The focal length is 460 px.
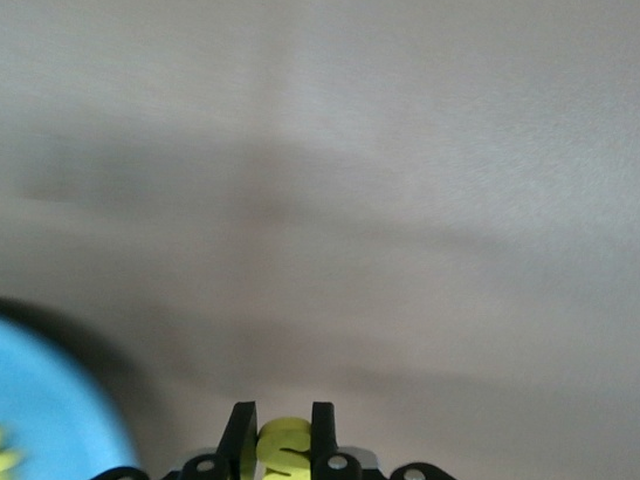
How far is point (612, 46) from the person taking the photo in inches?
7.42

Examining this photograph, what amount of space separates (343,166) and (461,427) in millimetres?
137

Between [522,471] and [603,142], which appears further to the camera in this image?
[522,471]

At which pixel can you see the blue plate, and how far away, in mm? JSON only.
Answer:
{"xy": [18, 392], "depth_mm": 213}

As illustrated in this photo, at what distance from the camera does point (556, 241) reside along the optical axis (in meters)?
0.20

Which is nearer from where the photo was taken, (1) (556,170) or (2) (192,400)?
(1) (556,170)

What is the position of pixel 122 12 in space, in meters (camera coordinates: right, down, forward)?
(-0.083, -0.096, 0.192)

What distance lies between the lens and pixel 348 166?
19.9 centimetres

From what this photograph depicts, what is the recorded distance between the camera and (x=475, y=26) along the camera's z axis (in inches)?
7.43

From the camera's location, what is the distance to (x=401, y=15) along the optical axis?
0.19m

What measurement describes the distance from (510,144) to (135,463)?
0.774ft

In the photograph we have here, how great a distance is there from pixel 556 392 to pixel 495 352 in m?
0.04

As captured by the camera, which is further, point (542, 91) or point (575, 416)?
point (575, 416)

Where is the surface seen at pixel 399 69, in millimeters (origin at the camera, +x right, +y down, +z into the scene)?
(33, -71, 192)

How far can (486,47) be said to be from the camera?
0.623ft

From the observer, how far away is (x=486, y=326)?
209mm

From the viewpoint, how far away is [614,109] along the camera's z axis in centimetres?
19.2

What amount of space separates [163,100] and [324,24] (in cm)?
7.6
